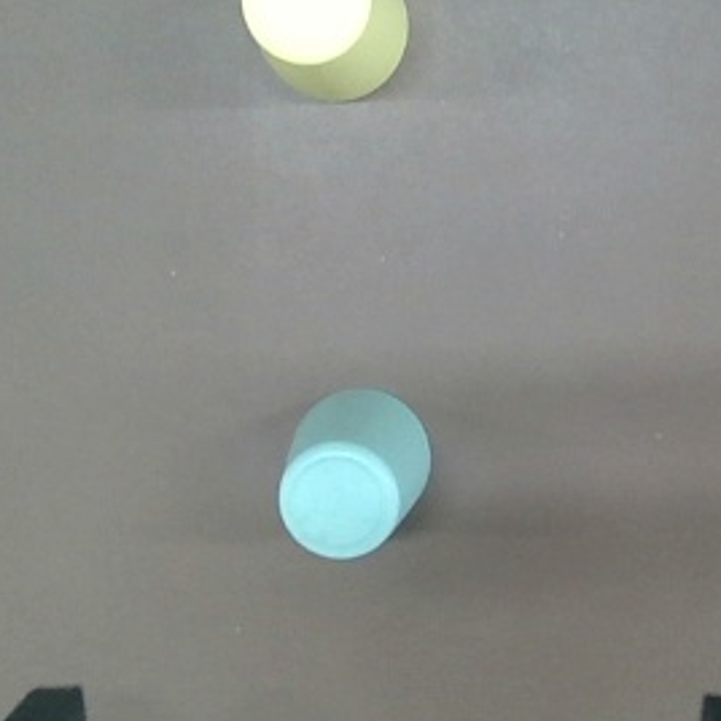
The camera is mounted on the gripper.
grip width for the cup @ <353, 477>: 64 millimeters
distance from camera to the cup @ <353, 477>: 480 millimeters
